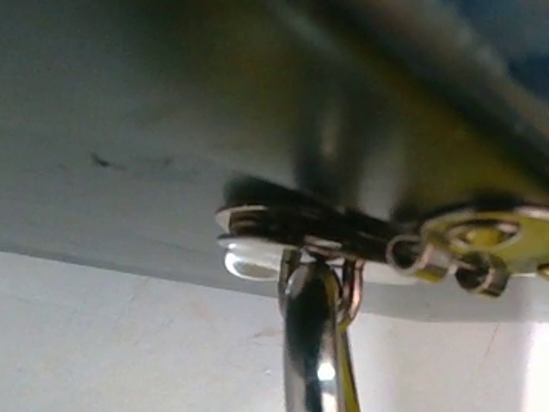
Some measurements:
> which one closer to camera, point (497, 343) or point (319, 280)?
It looks like point (319, 280) is nearer.
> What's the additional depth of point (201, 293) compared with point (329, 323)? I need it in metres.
0.099 metres more distance.
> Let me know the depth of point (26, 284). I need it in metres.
0.128 metres from the camera.
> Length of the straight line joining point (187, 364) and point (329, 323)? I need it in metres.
About 0.105 metres, straight-line.
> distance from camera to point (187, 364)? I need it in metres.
Point (187, 364) sits about 0.158 metres away.
